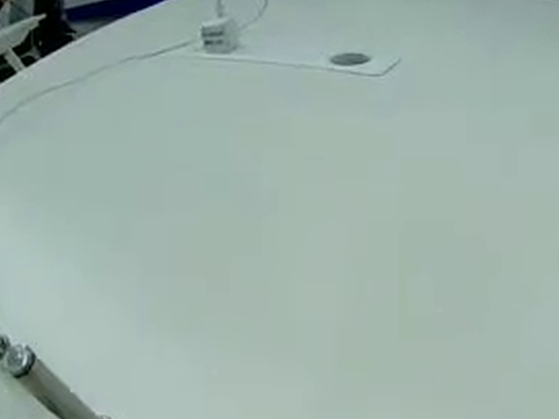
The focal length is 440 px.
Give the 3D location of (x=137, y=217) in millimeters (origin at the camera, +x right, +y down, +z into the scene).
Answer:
(-89, 4, 261)

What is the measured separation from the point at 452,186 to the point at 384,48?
0.853ft

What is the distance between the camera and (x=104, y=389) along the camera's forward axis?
16.8 cm

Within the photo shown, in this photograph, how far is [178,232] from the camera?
9.57 inches

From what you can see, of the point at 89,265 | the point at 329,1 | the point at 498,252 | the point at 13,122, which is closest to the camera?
the point at 498,252

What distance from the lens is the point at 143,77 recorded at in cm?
48.5

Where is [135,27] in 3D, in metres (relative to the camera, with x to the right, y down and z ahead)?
(-0.285, -0.349, 0.756)

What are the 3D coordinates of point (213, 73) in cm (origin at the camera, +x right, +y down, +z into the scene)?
(-7.2, -14.4, 44.3)

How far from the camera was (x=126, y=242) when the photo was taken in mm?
244

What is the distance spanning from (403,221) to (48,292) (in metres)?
0.202

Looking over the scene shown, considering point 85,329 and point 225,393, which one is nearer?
point 225,393

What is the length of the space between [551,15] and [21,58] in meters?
2.430

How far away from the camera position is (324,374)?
0.158m

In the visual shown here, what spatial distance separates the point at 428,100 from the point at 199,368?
10.53 inches

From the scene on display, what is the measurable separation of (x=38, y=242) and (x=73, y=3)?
14.776ft

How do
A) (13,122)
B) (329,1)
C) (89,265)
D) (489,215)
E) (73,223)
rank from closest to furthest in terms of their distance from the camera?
(489,215), (89,265), (73,223), (13,122), (329,1)

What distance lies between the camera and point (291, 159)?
28.2 cm

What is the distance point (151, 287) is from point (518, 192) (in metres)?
0.208

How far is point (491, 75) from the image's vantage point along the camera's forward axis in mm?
357

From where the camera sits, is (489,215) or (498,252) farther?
(489,215)

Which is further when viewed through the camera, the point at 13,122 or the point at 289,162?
the point at 13,122

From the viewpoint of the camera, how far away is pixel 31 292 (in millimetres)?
225

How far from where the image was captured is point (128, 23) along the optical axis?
0.810 m
